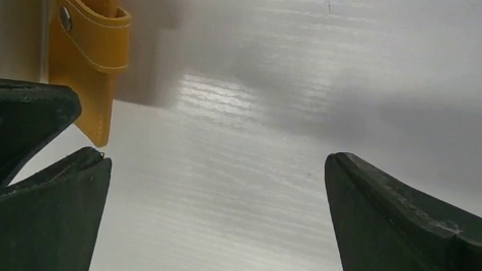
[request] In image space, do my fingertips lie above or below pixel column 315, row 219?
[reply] above
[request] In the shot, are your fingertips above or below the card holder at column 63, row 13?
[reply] below
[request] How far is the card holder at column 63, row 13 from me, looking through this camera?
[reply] approximately 18.7 cm
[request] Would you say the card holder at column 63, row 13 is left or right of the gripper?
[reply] left
